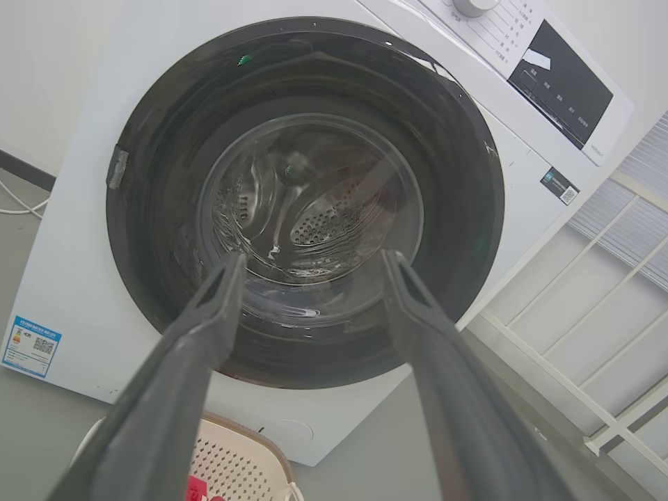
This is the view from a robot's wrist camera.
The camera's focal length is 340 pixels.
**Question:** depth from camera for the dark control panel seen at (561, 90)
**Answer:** 42.4 cm from the camera.

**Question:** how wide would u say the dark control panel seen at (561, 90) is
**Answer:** Maybe 8.6 cm.

